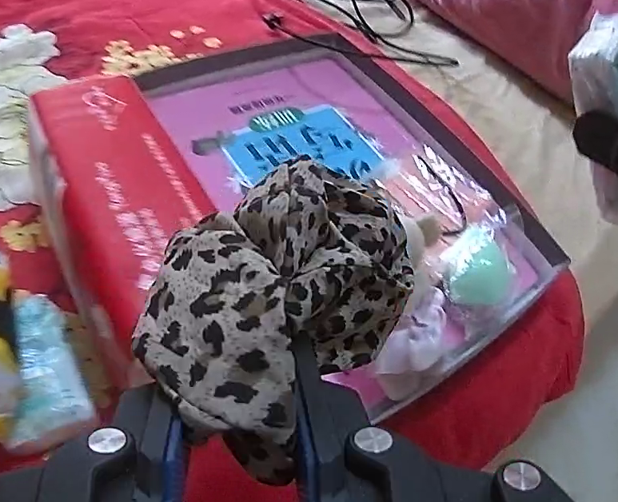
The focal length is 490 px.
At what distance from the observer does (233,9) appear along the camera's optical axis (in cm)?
49.5

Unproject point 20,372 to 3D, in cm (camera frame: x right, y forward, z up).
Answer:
(-13.7, 20.3, -6.2)

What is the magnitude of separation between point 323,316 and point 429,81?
43.8 cm

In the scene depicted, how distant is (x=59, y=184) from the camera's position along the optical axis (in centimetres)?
21.5

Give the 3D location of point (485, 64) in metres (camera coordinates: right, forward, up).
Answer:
(0.226, 0.553, 0.226)

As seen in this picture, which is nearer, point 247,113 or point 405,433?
point 405,433

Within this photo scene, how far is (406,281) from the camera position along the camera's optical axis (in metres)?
0.140

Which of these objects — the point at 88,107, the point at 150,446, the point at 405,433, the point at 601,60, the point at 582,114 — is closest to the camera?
the point at 150,446

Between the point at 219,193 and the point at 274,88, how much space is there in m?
0.133

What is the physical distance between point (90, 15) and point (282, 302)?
1.584 feet

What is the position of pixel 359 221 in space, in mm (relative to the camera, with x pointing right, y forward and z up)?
(14, 136, 8)

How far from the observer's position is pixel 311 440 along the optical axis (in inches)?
3.30

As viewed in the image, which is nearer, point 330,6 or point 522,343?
point 522,343

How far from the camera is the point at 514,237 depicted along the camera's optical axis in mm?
370

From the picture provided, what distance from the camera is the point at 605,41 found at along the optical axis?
14.4cm

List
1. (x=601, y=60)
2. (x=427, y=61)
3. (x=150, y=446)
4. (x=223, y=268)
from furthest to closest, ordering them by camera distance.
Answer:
(x=427, y=61) → (x=601, y=60) → (x=223, y=268) → (x=150, y=446)

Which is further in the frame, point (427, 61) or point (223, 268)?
point (427, 61)

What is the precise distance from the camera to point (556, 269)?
13.36 inches

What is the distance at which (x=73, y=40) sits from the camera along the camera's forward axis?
16.18 inches

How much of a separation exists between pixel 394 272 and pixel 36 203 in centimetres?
26.5

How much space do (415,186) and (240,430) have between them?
30.1 cm

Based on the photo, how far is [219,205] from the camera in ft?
1.089

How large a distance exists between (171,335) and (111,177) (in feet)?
0.496
